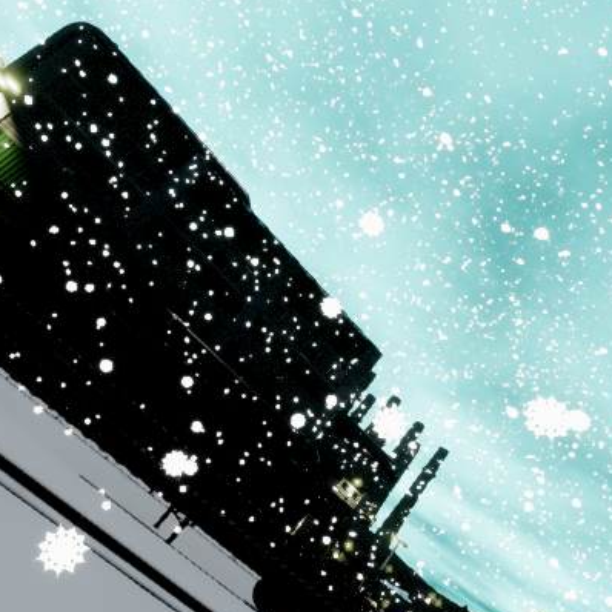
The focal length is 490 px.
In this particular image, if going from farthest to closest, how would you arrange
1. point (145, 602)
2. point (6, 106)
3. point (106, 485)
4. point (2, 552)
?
1. point (6, 106)
2. point (106, 485)
3. point (145, 602)
4. point (2, 552)

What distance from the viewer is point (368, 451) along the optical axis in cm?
4814

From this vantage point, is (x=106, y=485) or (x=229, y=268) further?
(x=229, y=268)

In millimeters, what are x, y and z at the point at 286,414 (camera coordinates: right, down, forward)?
(-1203, 6879, 30015)

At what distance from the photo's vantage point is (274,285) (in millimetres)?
30584

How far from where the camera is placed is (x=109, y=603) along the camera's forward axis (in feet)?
19.9

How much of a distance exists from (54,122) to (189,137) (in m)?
7.17

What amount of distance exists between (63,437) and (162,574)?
348 inches

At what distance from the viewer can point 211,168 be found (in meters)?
30.0

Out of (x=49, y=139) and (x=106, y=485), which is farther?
(x=49, y=139)

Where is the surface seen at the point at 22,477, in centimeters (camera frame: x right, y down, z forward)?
(-450, 275, 757)

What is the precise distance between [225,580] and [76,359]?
15.5 m

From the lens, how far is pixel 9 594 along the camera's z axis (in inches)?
177

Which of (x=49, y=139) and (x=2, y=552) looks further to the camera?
(x=49, y=139)

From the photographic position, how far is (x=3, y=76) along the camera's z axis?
26132mm

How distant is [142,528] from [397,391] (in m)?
6.88

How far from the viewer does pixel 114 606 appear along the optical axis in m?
6.09

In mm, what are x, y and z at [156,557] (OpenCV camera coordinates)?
(-2863, 4817, 8902)

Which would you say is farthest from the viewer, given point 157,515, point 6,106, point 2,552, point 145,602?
point 6,106

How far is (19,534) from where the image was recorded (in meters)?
5.97

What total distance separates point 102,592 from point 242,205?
2633 centimetres

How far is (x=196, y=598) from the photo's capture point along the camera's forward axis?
8.30m

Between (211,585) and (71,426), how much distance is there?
9.50 m
